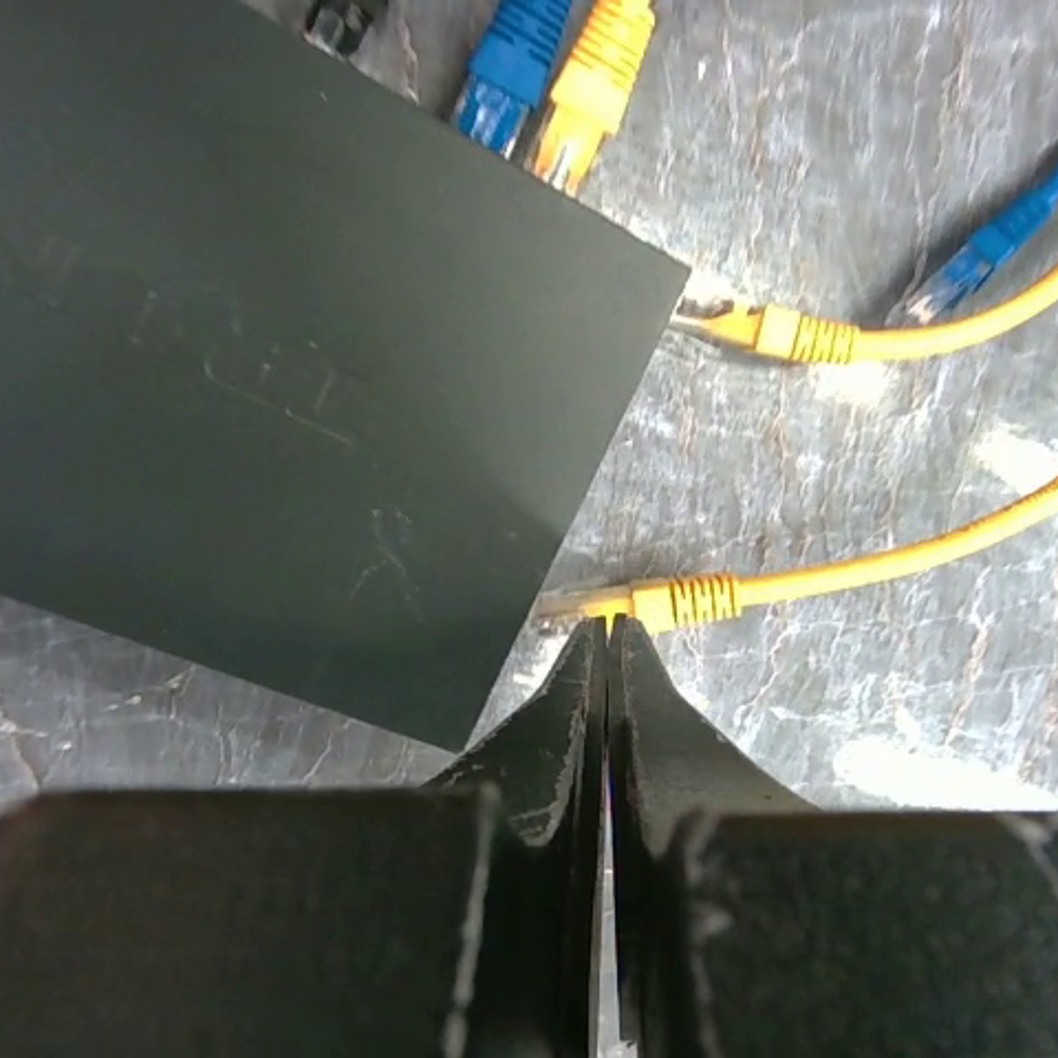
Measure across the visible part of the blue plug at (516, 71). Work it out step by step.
Physical span ~ 1.4 cm
Opposite edges: (473, 57), (548, 82)
Apparent span = sqrt((548 - 473)**2 + (82 - 57)**2) = 79 px
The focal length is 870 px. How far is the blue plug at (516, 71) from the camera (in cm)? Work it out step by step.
Distance = focal length * physical span / apparent span = 870 * 1.4 / 79 = 15.4 cm
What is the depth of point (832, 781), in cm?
21.5
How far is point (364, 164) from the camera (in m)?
0.139
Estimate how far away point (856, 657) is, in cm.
21.1
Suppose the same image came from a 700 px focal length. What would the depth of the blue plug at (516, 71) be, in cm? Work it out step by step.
Distance = focal length * physical span / apparent span = 700 * 1.4 / 79 = 12.4 cm
